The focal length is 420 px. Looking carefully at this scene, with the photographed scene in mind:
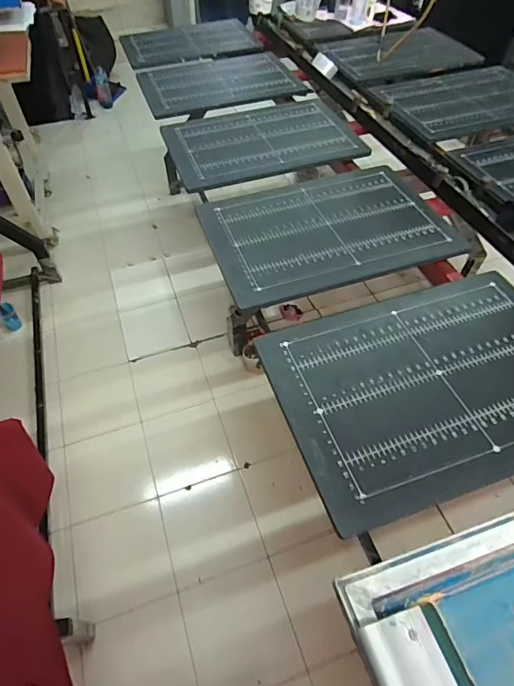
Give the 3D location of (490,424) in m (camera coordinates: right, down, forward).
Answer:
(0.413, 0.144, 0.771)

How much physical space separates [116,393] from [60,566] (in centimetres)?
67.2

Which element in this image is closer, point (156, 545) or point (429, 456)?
point (429, 456)

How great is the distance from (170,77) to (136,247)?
976 millimetres

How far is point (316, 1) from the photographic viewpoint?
2.097m

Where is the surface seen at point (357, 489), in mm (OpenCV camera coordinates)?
(161, 237, 696)

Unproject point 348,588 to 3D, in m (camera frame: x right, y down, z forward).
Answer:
(0.125, 0.336, 0.595)

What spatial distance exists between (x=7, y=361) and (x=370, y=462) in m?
1.784

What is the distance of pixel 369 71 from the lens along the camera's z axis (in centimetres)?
183.4

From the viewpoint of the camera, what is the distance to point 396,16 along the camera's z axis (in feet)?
7.207

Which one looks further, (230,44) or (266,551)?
(230,44)

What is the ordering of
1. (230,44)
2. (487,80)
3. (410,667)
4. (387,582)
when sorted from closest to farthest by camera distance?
(410,667) → (387,582) → (487,80) → (230,44)

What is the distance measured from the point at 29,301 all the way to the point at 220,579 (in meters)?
1.587

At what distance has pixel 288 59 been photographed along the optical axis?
5.949 feet

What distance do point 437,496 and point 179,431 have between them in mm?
1190

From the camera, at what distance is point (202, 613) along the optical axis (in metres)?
1.367

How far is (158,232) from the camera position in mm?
2514

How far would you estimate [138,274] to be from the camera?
224.8 centimetres

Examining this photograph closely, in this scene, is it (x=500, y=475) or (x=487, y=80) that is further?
(x=487, y=80)

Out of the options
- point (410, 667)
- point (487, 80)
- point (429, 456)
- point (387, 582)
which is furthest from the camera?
point (487, 80)

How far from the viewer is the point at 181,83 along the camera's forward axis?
1.689 m

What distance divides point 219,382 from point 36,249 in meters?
1.196

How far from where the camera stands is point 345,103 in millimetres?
1497
